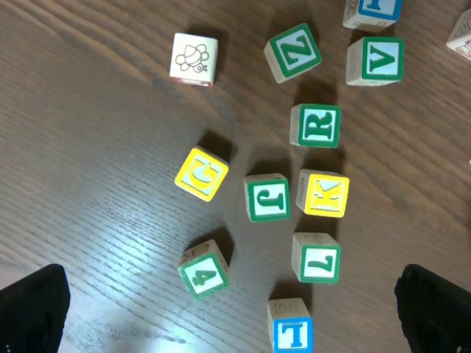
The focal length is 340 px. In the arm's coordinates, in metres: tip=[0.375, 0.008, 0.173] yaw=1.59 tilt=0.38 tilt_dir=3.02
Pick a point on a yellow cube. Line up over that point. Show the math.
Yellow cube: pixel (202, 171)
Where the gripper would land: (216, 194)
Gap right in the image ≈ -0.011 m
Gap up in the image ≈ 0.017 m
Image right, in the arm's axes = (cos(yaw), sin(yaw)) = (cos(1.59), sin(1.59)) = (-0.019, 1.000)
Image up, in the arm's axes = (-sin(yaw), cos(yaw)) = (-1.000, -0.019)
Move = gap right · image right + gap up · image up = -0.011 · (-0.019, 1.000) + 0.017 · (-1.000, -0.019) = (-0.017, -0.011) m
Goal = tip + move = (0.375, 0.008) + (-0.017, -0.011) = (0.358, -0.003) m
Length of the move = √((-0.017)² + (-0.011)²) = 0.02025 m
Lined up before the move (within 0.02 m)? 0.02025 ≥ 0.02, so no
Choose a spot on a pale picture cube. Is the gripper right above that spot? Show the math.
Pale picture cube: pixel (193, 48)
Where the gripper would land: (216, 194)
Gap right in the image ≈ -0.017 m
Gap up in the image ≈ 0.103 m
Image right, in the arm's axes = (cos(yaw), sin(yaw)) = (cos(1.59), sin(1.59)) = (-0.019, 1.000)
Image up, in the arm's axes = (-sin(yaw), cos(yaw)) = (-1.000, -0.019)
Move = gap right · image right + gap up · image up = -0.017 · (-0.019, 1.000) + 0.103 · (-1.000, -0.019) = (-0.103, -0.019) m
Goal = tip + move = (0.375, 0.008) + (-0.103, -0.019) = (0.272, -0.011) m
Length of the move = √((-0.103)² + (-0.019)²) = 0.105 m
Lined up (within 0.02 m)? 0.105 ≥ 0.02, so no
